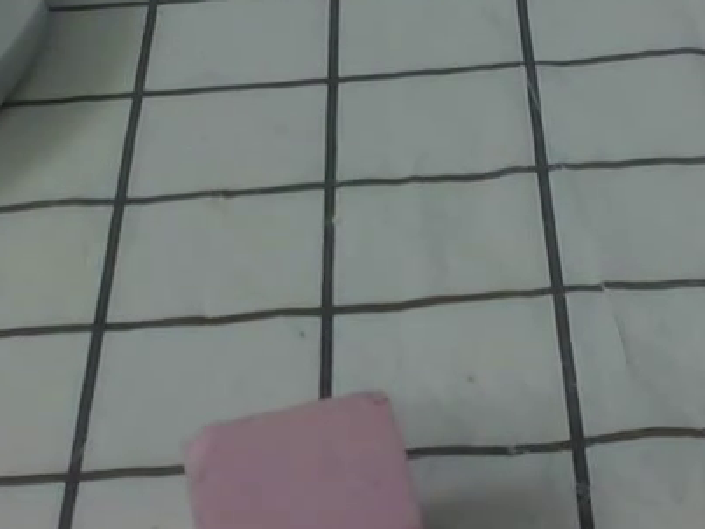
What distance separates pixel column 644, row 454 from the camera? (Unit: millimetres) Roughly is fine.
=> 295 millimeters
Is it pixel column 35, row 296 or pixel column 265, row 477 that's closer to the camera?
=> pixel column 265, row 477
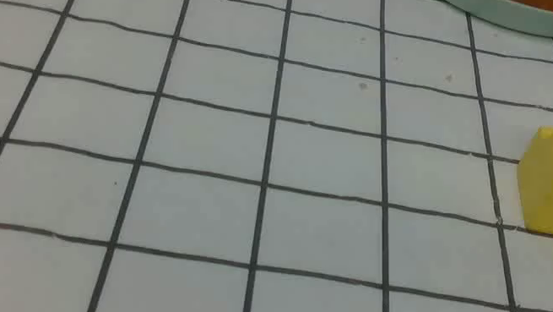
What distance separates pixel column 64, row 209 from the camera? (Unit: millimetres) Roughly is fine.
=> 258 millimeters
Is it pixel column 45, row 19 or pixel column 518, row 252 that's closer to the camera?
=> pixel column 518, row 252
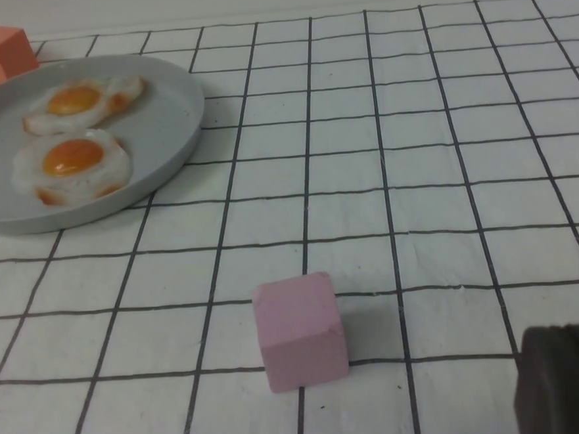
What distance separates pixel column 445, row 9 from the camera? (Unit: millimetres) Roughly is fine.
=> 524 millimeters
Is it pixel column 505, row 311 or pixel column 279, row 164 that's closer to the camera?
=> pixel column 505, row 311
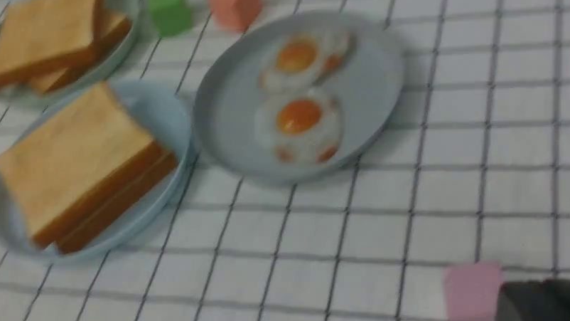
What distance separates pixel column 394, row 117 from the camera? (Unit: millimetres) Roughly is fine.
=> 535 millimeters
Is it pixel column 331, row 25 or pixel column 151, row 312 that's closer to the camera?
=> pixel column 151, row 312
